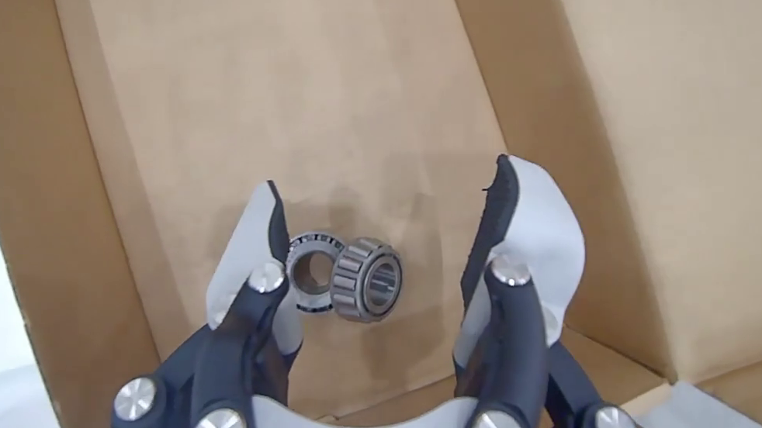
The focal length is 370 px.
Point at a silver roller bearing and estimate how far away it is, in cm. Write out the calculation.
Pixel: (366, 284)
Edge pixels: (360, 320), (374, 238)
Apparent size = √((374 - 360)² + (320 - 238)²) = 83 px
Actual size ≈ 3.5 cm
Distance from the camera = focal length · actual size / apparent size = 370 · 3.5 / 83 = 15.6 cm
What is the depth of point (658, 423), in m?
0.136
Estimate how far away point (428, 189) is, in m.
0.187
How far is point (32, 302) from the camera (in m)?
0.119
